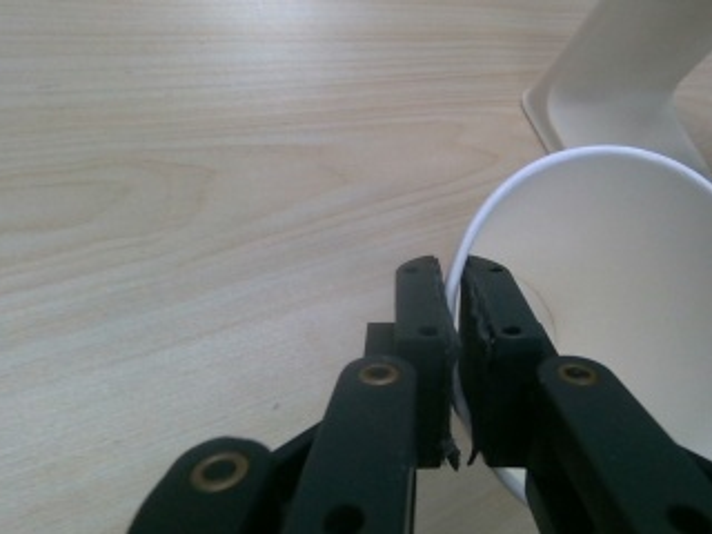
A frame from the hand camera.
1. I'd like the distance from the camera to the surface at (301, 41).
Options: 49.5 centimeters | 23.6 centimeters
23.6 centimeters
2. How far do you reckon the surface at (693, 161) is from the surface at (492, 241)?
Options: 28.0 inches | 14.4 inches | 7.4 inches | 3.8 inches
7.4 inches
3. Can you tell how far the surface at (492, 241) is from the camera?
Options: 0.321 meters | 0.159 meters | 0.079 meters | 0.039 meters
0.159 meters
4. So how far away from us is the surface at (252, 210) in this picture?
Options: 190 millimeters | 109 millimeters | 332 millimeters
190 millimeters
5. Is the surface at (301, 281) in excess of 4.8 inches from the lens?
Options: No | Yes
Yes
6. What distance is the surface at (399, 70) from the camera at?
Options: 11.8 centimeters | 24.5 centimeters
24.5 centimeters
